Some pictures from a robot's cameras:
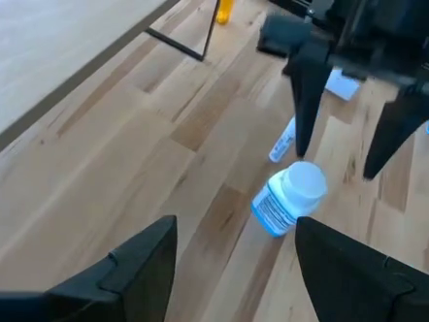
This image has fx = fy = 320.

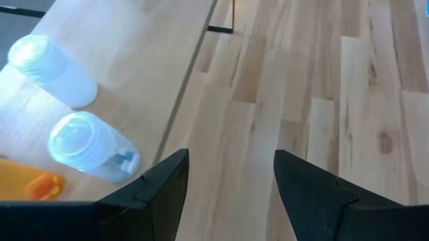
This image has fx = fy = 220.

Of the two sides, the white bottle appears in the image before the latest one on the right.
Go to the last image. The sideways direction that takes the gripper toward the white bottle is left.
